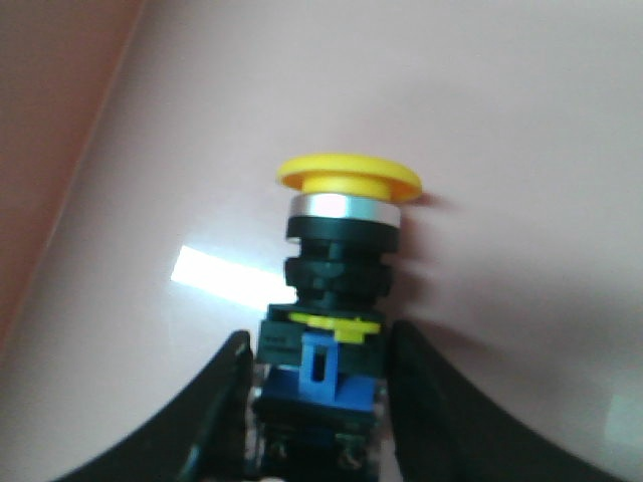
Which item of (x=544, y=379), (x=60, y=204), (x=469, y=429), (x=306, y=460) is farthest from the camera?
(x=60, y=204)

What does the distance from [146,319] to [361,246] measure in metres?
0.075

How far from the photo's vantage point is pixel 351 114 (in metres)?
0.156

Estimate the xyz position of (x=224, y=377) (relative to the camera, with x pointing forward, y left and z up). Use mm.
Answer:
(89, 17, -27)

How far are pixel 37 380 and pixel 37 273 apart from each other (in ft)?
0.106

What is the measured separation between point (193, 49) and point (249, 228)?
0.064 meters

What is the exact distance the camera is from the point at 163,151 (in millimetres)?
160

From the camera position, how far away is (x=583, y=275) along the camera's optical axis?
14.1 centimetres

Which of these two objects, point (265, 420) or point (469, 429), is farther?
point (265, 420)

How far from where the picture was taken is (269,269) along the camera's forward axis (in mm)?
150

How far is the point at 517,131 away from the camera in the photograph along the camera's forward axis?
149mm

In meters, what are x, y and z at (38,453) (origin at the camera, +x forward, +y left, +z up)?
(0.148, 0.083, -0.067)

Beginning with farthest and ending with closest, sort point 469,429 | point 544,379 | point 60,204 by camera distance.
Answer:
point 60,204, point 544,379, point 469,429

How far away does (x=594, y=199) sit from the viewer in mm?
144

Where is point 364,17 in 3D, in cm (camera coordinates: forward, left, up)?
(16.0, -1.5, 6.8)

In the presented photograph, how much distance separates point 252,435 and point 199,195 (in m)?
0.082

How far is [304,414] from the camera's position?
105 millimetres

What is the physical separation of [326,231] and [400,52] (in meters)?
0.073

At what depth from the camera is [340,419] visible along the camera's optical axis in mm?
104

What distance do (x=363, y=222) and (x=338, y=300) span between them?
0.063ft

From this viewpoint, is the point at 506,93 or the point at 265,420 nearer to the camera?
the point at 265,420

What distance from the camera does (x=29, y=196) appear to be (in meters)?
0.150
